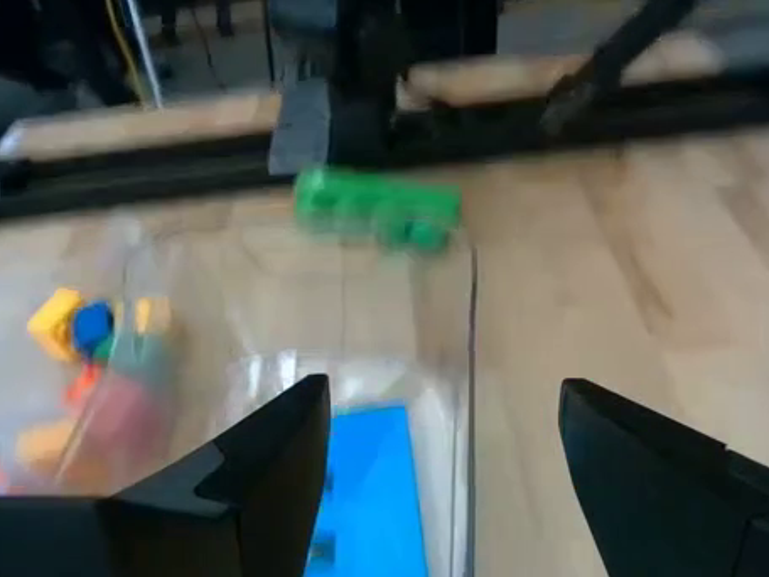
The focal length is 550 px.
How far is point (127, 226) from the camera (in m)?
0.461
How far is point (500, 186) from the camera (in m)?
0.441
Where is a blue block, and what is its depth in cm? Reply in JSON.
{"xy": [91, 323], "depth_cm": 34.1}
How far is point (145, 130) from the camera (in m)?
0.564
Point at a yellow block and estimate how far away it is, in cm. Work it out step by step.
Position in the image: (49, 323)
Endpoints: (53, 356), (55, 294)
Size in the image = √((55 − 53)² + (356 − 294)²) = 62 px
Physical size ≈ 4.1 cm
Distance from the camera = focal length × physical size ÷ size in the image = 550 × 4.1 ÷ 62 = 36.4 cm
